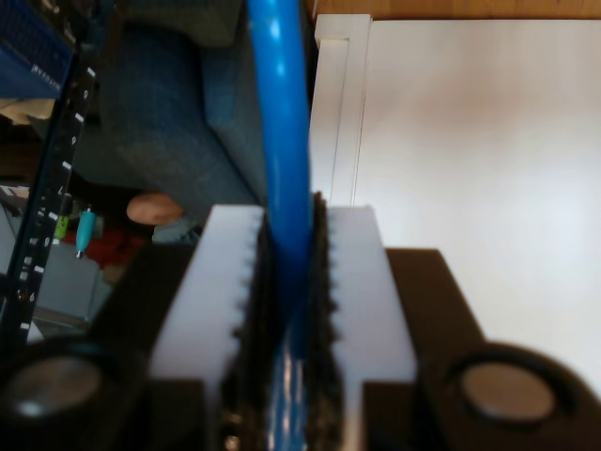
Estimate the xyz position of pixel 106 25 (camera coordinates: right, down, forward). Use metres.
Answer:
(-0.169, -0.167, 0.486)

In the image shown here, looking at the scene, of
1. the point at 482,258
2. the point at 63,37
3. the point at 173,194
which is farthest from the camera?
the point at 482,258

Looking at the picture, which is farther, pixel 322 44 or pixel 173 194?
pixel 322 44

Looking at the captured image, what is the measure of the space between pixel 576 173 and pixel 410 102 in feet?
1.809

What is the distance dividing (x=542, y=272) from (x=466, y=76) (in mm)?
680

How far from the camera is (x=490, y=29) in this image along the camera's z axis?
6.258ft

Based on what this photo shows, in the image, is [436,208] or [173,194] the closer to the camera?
[173,194]

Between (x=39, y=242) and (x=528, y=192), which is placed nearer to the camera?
(x=39, y=242)

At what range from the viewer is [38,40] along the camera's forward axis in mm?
439

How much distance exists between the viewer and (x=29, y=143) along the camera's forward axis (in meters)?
2.491

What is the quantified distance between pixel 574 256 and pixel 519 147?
369mm

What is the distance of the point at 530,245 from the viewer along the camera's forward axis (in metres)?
1.676

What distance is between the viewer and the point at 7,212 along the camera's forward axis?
3.272 metres

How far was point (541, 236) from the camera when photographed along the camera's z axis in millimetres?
1677

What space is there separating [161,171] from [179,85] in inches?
6.67

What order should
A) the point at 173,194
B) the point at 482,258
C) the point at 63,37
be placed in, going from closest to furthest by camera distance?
the point at 63,37 → the point at 173,194 → the point at 482,258

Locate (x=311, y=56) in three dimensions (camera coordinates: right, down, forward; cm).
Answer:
(1.4, -58.7, 202.1)

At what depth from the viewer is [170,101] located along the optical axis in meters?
1.075

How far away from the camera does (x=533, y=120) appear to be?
70.10 inches

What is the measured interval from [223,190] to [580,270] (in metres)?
1.038

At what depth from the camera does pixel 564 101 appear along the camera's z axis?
5.824 feet

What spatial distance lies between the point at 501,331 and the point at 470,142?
0.590 meters

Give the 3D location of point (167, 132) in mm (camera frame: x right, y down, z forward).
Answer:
(-258, -167, 1058)
